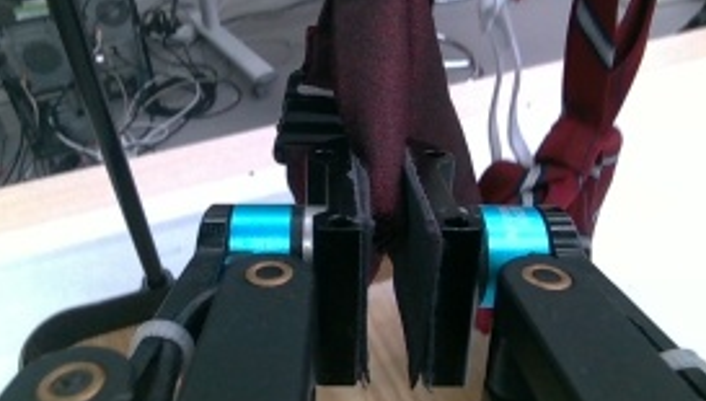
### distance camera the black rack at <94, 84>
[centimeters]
16.9 cm.

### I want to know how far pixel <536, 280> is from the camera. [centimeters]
7.2 cm.

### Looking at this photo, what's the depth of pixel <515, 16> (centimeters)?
200.7 cm.

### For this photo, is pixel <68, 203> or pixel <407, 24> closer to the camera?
Pixel <407, 24>.

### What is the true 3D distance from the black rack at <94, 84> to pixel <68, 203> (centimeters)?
20.9 cm.

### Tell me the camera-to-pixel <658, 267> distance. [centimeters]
29.1 cm.

